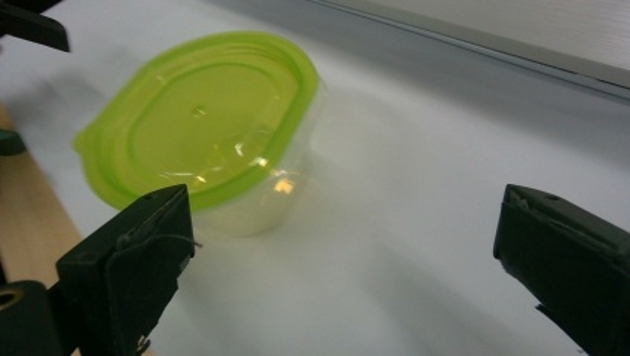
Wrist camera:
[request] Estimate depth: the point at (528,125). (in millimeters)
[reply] Around 172mm.
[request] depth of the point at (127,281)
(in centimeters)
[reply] Around 6.2cm.
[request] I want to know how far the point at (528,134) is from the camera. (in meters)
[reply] Around 0.169m.
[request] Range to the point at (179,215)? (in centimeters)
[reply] Around 8.1cm.
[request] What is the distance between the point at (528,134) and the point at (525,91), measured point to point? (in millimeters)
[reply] Around 31mm.
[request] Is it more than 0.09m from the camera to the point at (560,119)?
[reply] Yes.
